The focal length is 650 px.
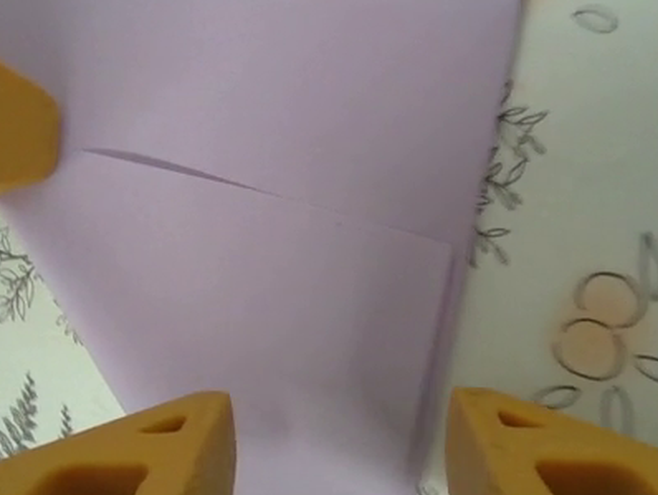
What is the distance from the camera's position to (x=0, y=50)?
0.479 ft

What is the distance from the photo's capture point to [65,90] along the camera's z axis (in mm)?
138

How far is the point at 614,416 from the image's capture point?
96 millimetres

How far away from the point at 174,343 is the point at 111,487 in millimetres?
57

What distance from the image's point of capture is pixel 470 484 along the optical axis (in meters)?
0.085

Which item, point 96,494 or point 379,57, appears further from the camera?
point 379,57

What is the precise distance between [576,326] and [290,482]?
0.059 meters

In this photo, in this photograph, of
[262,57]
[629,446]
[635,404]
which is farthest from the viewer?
[262,57]

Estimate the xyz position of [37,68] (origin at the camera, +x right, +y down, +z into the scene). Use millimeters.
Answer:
(-65, -40, 141)

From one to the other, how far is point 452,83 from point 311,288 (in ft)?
0.141

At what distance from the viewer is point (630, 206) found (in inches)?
3.62

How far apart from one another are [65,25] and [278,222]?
0.067 metres

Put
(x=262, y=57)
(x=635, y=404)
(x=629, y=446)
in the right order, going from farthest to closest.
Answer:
1. (x=262, y=57)
2. (x=635, y=404)
3. (x=629, y=446)

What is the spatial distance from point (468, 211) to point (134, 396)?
0.263 feet

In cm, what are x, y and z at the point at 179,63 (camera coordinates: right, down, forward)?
(-2.9, -3.6, 12.4)

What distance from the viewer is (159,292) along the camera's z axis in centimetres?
13.2

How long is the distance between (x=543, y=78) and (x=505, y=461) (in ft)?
0.180

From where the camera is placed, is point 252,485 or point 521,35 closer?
point 521,35

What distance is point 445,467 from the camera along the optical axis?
10.9 cm

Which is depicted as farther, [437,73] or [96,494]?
[437,73]

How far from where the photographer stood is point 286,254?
11.8 centimetres

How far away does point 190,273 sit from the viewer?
0.128m

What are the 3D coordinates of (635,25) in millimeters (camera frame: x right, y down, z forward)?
(43, -31, 89)
